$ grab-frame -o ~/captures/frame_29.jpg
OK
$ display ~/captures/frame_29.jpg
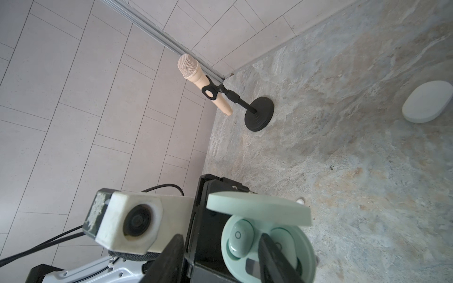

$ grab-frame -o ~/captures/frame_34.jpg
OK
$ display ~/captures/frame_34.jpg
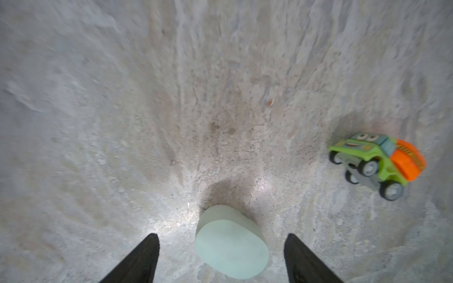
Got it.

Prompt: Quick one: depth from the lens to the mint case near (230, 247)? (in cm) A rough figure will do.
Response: 12 cm

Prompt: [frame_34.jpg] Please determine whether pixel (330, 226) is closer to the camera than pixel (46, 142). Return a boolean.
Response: False

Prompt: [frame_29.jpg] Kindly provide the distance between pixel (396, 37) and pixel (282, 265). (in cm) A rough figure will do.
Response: 47 cm

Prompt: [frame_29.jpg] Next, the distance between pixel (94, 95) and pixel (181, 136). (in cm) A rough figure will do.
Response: 35 cm

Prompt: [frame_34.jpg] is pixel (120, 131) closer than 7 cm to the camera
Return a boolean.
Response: False

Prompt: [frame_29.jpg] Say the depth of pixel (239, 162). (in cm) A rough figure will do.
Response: 57 cm

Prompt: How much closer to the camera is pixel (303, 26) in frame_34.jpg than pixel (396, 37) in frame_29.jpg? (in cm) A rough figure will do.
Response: 20 cm

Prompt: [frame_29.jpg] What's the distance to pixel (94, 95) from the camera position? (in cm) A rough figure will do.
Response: 58 cm

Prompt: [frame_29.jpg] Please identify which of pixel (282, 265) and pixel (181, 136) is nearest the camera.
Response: Pixel (282, 265)

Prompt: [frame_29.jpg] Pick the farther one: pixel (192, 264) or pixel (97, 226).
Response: Pixel (192, 264)

